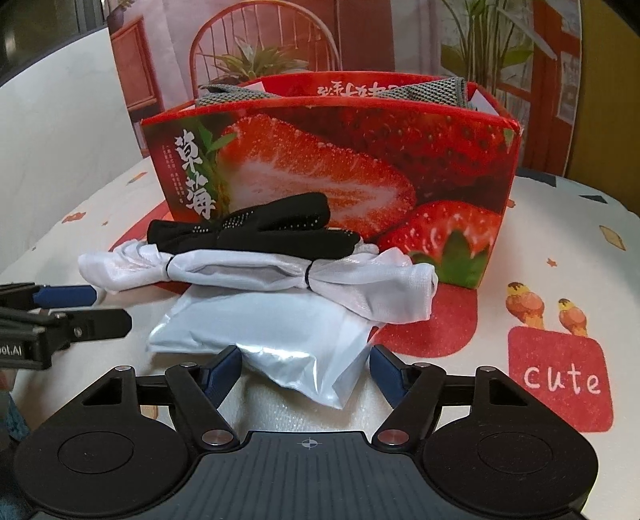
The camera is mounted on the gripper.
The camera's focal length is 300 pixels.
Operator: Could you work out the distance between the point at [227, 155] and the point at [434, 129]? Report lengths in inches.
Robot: ~6.0 in
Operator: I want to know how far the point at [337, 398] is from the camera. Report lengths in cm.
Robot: Maybe 14.0 cm.
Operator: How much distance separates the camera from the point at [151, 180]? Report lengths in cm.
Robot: Estimated at 45.3 cm.
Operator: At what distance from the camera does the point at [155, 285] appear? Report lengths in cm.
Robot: Somewhere near 24.5 cm.
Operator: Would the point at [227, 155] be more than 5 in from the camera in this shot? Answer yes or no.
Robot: Yes.
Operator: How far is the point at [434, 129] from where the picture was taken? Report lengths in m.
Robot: Around 0.139 m.
